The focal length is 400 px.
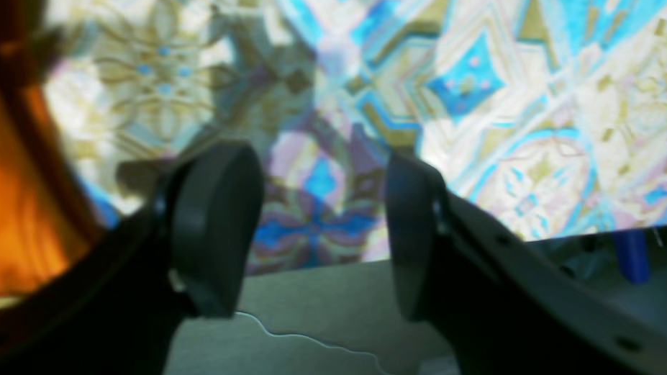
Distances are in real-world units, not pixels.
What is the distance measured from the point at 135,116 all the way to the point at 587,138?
219mm

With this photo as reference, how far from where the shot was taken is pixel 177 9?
0.125 metres

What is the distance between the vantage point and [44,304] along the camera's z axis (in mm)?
58

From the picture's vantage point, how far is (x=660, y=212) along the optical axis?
0.908 feet

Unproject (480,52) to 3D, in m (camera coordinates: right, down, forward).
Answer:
(0.061, -0.056, 0.171)

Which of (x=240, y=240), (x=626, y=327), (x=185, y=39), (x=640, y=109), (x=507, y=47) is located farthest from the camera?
(x=640, y=109)

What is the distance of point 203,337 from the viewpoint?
1.129m

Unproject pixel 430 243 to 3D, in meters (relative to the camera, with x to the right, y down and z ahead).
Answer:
(0.021, 0.013, 0.088)

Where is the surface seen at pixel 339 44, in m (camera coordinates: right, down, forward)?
(0.002, -0.053, 0.148)

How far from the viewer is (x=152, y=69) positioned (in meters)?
0.129

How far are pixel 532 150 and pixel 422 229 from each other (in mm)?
142

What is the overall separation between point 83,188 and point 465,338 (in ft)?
0.436

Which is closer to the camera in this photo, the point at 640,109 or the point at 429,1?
the point at 429,1

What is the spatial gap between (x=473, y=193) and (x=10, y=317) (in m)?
0.194

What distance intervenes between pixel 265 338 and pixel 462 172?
117.0 cm

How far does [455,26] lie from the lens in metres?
0.161

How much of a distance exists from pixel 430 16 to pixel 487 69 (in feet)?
0.125

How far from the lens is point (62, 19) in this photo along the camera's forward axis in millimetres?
114

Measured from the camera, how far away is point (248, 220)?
0.107m

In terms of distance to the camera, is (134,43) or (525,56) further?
(525,56)

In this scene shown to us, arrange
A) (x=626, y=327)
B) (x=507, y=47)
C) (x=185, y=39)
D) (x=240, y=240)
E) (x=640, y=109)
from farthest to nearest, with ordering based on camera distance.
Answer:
(x=640, y=109), (x=507, y=47), (x=185, y=39), (x=240, y=240), (x=626, y=327)

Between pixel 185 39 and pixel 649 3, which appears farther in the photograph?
pixel 649 3

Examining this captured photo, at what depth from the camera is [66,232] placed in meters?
0.137
